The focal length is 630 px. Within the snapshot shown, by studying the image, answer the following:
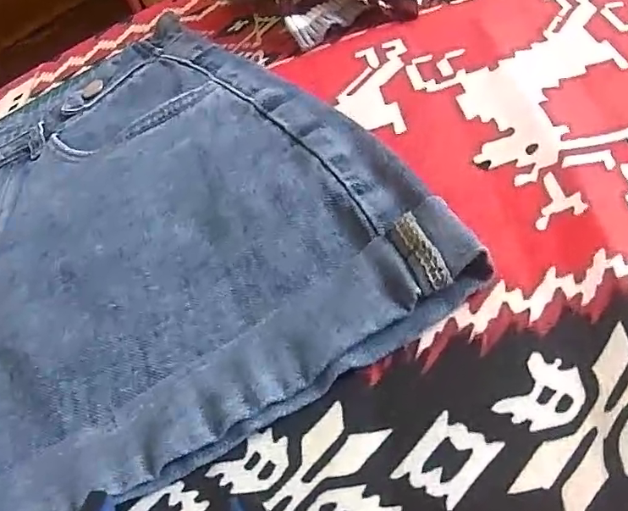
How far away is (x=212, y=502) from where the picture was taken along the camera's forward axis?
187mm

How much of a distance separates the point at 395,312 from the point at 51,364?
14.3 centimetres

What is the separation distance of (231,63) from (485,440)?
0.27 meters

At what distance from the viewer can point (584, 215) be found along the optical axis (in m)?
0.21

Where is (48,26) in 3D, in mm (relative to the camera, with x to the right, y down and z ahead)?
(-657, -626, 1476)

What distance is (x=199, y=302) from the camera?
243 millimetres

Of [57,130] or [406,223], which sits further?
[57,130]

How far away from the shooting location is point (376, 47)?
0.33 metres

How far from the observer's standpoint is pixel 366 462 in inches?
7.06

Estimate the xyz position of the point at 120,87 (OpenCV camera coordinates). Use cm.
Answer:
(-12.4, -11.5, 39.7)

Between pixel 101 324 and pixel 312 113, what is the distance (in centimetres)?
13.7

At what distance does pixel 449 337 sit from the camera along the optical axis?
19.8 centimetres

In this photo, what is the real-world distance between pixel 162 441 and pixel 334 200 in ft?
0.37

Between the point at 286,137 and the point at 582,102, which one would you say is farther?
the point at 286,137

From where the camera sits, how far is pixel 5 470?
0.706 ft

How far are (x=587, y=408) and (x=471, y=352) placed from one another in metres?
0.04

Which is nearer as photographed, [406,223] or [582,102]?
[406,223]

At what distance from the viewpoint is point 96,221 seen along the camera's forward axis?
0.987ft

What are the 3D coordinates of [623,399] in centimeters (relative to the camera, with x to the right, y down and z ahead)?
(9.1, 3.6, 16.2)

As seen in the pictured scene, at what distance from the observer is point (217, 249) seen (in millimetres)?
259

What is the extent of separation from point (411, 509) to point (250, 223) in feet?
0.45

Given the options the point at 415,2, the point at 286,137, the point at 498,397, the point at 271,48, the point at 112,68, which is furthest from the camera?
the point at 112,68

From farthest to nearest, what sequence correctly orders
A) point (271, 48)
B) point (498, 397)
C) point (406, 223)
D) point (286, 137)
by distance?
point (271, 48), point (286, 137), point (406, 223), point (498, 397)
